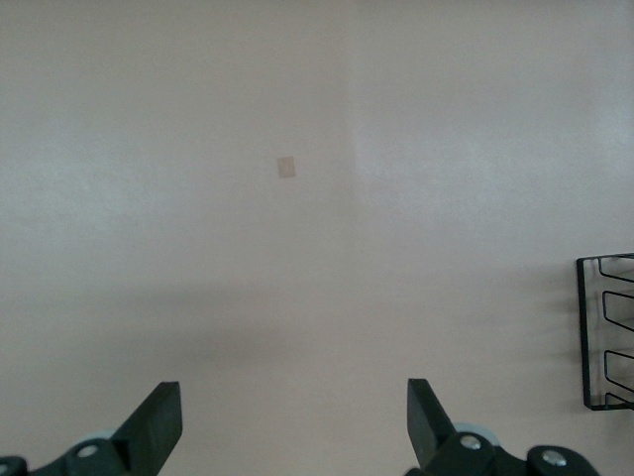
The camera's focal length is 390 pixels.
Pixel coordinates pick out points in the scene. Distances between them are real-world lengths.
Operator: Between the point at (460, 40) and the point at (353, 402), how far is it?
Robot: approx 54.9 cm
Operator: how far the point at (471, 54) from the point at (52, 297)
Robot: About 70.9 cm, straight-line.
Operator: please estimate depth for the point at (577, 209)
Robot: 55.6 cm from the camera.
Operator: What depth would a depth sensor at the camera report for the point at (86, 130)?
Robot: I'd say 55.4 cm.
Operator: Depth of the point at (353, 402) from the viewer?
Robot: Around 57.1 cm.
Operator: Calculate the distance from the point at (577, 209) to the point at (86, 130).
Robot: It's about 72.5 cm.
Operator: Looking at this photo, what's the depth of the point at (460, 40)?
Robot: Estimated at 54.5 cm.
